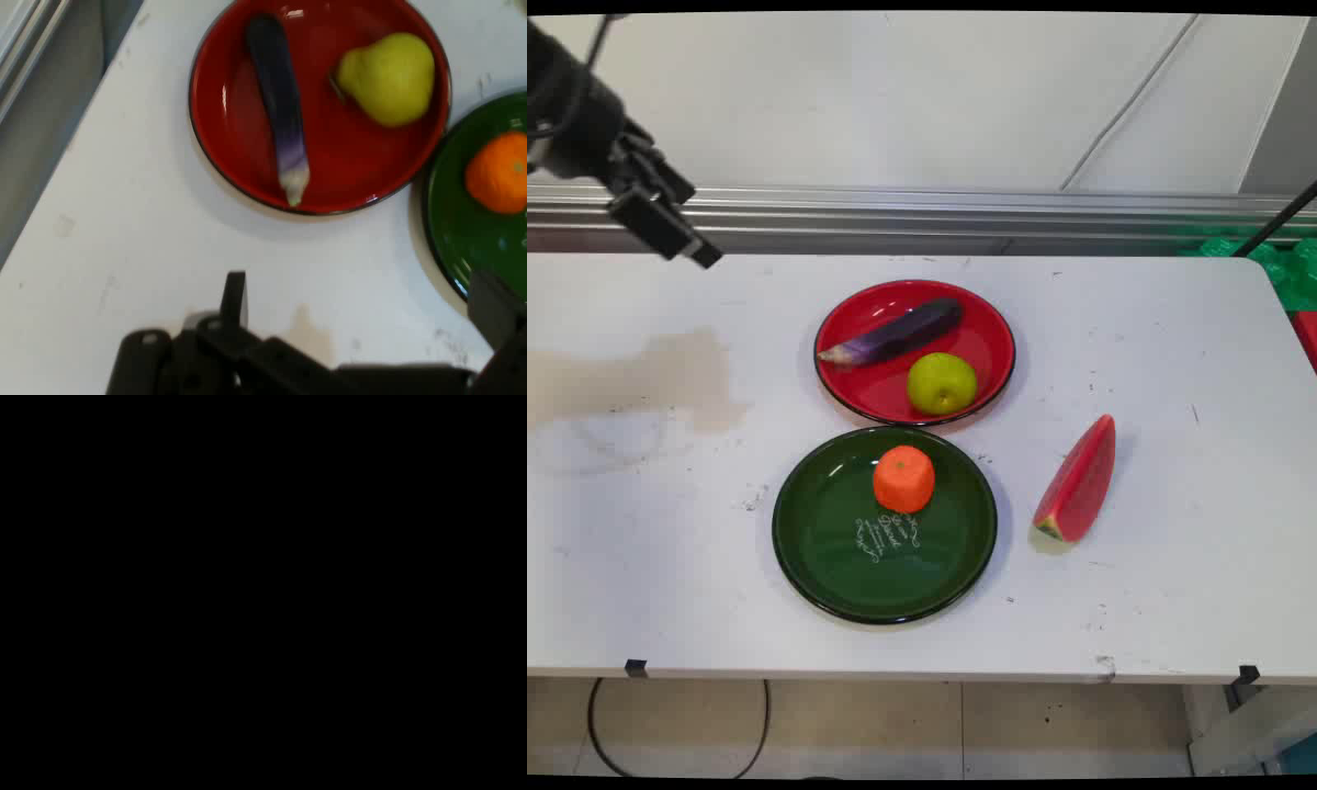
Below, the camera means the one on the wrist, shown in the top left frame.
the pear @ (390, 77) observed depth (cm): 43.0
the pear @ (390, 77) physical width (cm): 7.7
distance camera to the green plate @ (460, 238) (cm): 45.4
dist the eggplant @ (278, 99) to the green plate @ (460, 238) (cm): 20.9
